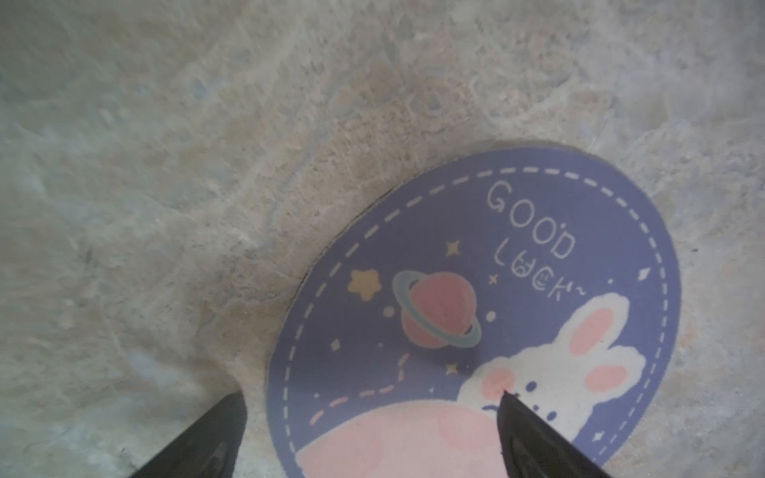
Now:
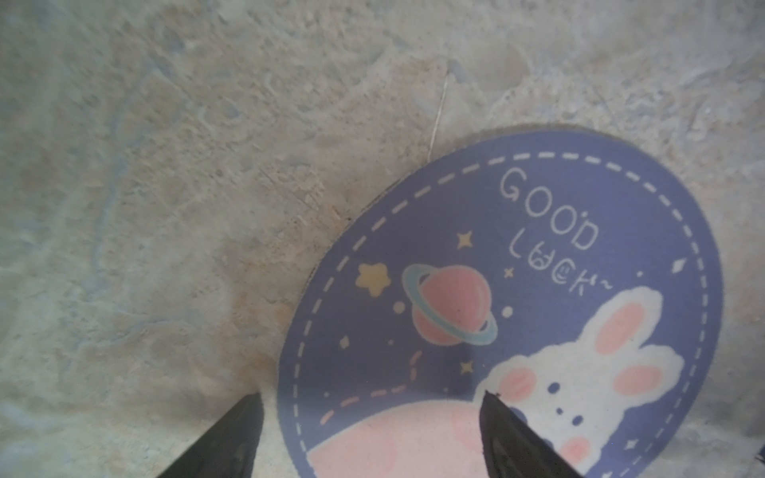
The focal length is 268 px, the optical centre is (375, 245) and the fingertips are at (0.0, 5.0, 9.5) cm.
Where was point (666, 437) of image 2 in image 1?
[628, 429]
